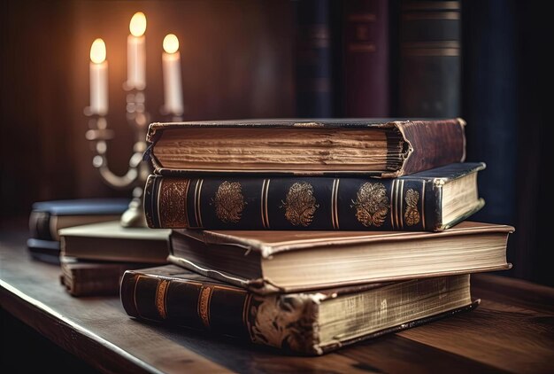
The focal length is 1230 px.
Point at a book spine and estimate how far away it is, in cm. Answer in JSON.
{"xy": [293, 204], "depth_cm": 101.3}
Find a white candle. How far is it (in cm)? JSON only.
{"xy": [172, 76], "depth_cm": 137.9}
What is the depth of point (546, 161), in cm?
121.0
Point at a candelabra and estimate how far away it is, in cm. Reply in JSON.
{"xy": [134, 162], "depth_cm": 139.3}
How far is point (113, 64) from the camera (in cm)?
176.6
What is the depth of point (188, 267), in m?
1.061
